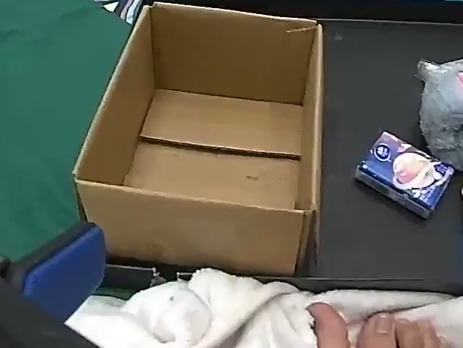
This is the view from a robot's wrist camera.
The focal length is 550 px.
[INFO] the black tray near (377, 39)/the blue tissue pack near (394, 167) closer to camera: The blue tissue pack
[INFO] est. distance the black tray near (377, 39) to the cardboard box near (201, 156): 26 cm
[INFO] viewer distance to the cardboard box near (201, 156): 47 cm
